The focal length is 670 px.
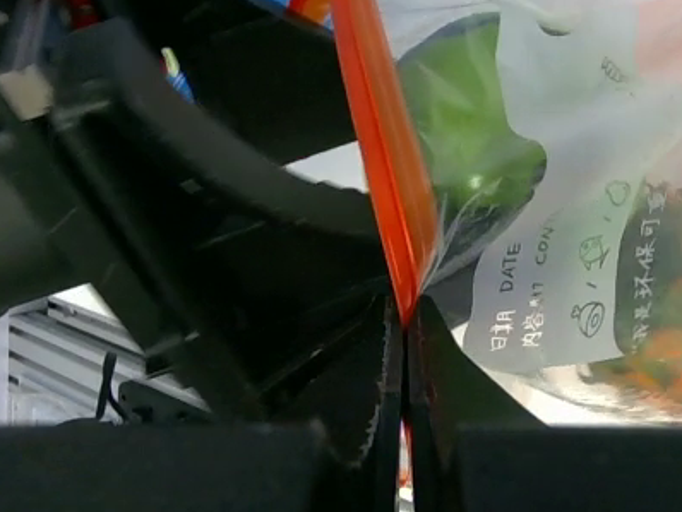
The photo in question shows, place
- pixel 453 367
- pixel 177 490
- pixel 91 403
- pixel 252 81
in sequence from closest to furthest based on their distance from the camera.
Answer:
1. pixel 177 490
2. pixel 453 367
3. pixel 252 81
4. pixel 91 403

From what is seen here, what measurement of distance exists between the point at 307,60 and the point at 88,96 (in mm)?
108

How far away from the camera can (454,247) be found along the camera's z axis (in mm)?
159

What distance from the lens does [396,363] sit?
4.03 inches

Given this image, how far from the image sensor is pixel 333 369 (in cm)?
10.1

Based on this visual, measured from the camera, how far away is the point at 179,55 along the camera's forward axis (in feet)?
0.66

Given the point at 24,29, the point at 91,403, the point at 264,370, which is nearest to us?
the point at 24,29

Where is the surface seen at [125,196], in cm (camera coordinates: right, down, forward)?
(-3.7, -1.1, 12.1)

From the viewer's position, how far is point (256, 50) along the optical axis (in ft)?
0.67

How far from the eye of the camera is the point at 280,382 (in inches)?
5.82

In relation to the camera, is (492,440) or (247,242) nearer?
(492,440)

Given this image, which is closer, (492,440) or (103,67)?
(492,440)

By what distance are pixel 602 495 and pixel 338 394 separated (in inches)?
2.39

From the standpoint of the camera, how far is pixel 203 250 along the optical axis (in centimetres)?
13.4

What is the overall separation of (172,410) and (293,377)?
0.52 meters

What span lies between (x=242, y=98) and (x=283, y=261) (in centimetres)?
9.1

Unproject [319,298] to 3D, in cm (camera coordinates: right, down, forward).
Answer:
(-0.4, 0.9, 15.2)

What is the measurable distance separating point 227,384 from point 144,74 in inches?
2.51

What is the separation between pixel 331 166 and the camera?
0.50m

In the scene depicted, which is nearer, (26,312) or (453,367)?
(453,367)

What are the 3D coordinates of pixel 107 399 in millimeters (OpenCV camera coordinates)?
(-229, 141, 696)

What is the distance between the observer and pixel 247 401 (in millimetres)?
145

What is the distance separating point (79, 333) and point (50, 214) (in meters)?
0.64
